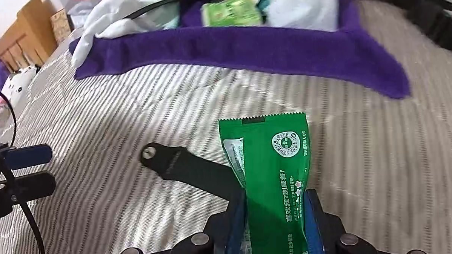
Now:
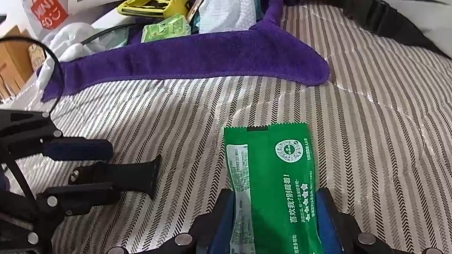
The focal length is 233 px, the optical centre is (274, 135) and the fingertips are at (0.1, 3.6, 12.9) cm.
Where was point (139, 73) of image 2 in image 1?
[205, 59]
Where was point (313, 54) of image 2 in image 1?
[399, 67]
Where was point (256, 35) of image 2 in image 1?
[347, 40]
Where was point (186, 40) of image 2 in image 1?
[269, 32]
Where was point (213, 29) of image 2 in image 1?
[293, 22]
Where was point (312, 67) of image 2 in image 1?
[397, 80]
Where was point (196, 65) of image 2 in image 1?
[278, 60]
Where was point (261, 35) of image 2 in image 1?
[353, 41]
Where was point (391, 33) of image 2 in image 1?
[450, 45]
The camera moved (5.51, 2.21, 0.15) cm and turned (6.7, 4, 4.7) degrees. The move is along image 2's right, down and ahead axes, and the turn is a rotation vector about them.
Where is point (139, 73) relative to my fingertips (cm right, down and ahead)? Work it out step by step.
In image 1: (205, 59)
Lens distortion: too large to triangulate
Estimated depth ≈ 20.4 cm
Right of the camera ≈ -13.9 cm
Down from the camera ≈ -6.4 cm
Offset = (right, down, depth) - fingertips = (-13.9, -6.4, 20.4) - (0.1, 3.6, 12.9) = (-14.0, -10.0, 7.5) cm
Would closing now pinch that exact spot? no
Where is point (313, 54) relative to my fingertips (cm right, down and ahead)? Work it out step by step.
In image 1: (399, 67)
Lens distortion: too large to triangulate
Estimated depth ≈ 17.7 cm
Right of the camera ≈ 3.1 cm
Down from the camera ≈ -6.6 cm
Offset = (right, down, depth) - fingertips = (3.1, -6.6, 17.7) - (0.1, 3.6, 12.9) = (3.0, -10.2, 4.8) cm
Would closing now pinch that exact spot? no
